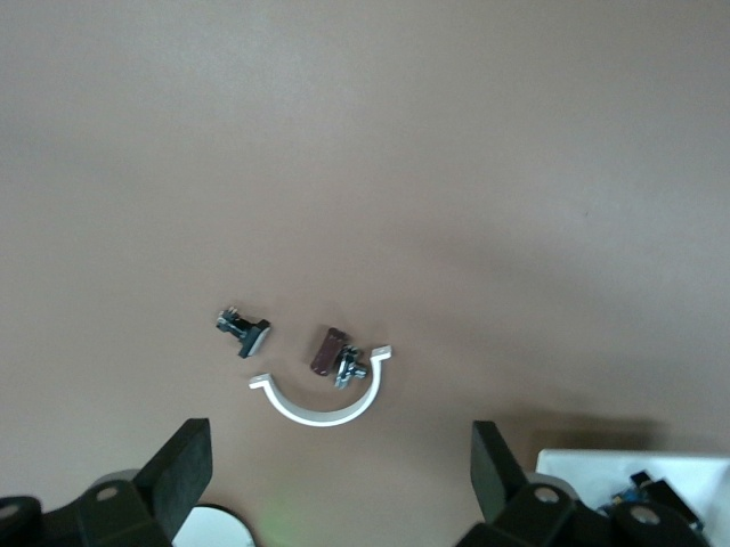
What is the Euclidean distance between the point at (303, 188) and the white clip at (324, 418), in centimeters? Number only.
32.1
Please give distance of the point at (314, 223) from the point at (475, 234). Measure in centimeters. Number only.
20.6
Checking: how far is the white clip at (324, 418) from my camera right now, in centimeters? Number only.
62.7
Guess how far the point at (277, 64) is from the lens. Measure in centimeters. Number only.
51.5
